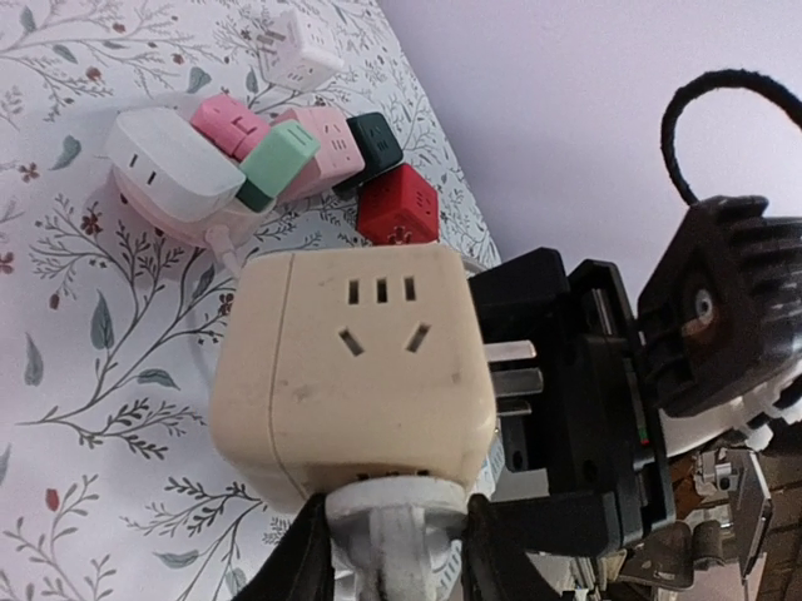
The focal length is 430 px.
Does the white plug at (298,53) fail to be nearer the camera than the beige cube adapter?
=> yes
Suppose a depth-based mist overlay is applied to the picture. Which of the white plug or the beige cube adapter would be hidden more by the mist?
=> the white plug
